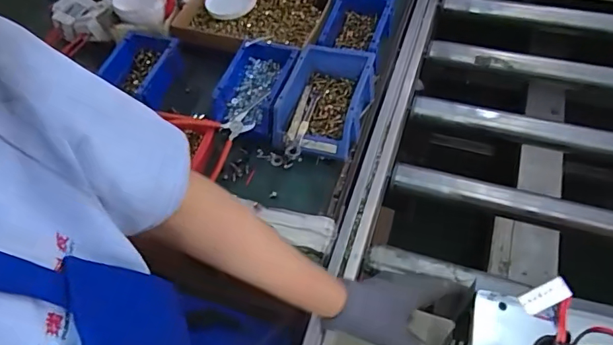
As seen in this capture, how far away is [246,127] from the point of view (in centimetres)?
71.6

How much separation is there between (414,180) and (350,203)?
0.384ft

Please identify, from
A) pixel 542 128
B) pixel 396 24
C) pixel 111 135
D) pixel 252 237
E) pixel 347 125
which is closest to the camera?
pixel 111 135

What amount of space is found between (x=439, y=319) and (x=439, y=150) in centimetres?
95.3

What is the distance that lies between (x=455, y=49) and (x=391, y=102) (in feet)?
0.591

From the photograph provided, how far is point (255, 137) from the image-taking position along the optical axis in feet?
2.402

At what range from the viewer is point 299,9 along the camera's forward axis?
865mm

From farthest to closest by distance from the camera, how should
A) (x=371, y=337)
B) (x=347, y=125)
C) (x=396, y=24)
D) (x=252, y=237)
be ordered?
(x=396, y=24) > (x=347, y=125) > (x=371, y=337) > (x=252, y=237)

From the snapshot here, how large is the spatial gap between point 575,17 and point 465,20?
211 mm

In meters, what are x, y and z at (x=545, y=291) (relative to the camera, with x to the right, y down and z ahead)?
(0.169, 0.084, 0.326)

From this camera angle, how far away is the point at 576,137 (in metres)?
0.746

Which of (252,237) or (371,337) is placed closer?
(252,237)

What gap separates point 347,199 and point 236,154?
0.194 metres

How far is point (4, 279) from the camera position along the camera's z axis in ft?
0.719

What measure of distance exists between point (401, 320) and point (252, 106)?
0.413 meters

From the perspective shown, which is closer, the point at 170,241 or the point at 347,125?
the point at 170,241

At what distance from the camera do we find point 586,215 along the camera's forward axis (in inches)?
26.52

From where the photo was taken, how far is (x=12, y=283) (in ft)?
0.730

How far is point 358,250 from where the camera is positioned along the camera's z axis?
671 millimetres

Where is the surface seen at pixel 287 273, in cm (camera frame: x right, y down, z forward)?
(-1.8, 9.7, 45.0)

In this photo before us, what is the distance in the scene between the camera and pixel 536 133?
764mm

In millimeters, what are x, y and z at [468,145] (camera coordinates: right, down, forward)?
(512, -87, 1431)

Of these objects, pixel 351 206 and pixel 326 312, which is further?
pixel 351 206
